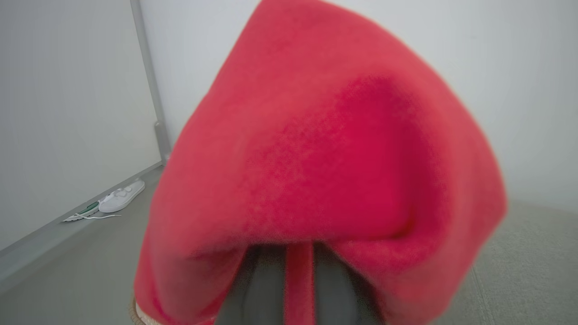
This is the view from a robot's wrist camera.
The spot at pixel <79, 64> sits 23.2 in from the camera.
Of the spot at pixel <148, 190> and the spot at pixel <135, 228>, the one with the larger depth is the spot at pixel <148, 190>.
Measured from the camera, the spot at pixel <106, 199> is 29.9 in away.
